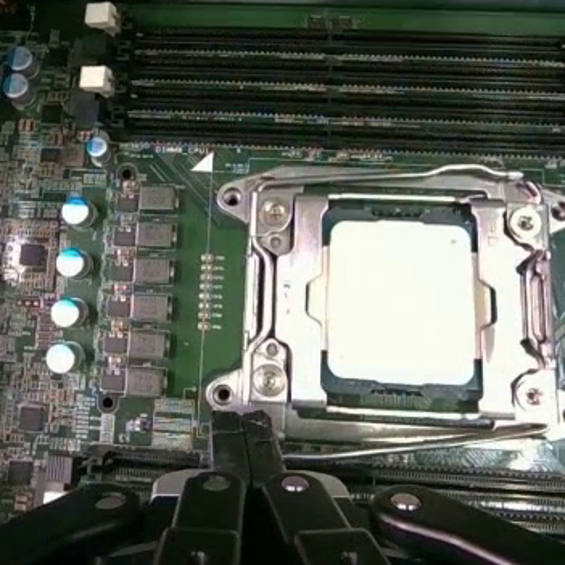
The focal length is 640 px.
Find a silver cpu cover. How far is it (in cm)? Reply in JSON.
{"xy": [400, 316], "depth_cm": 17.1}
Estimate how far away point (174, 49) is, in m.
0.20
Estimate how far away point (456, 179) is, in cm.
18.3
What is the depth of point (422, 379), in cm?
16.7
